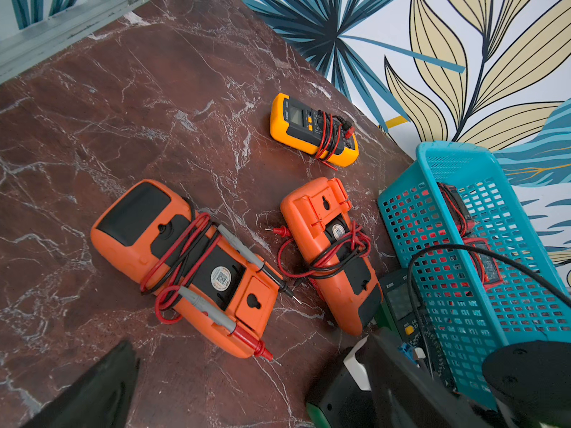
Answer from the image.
The length of the orange multimeter at (315, 131) is about 14.3cm.
The vector from the orange multimeter at (315, 131) to the basket at (479, 320) has a length of 29.7cm.
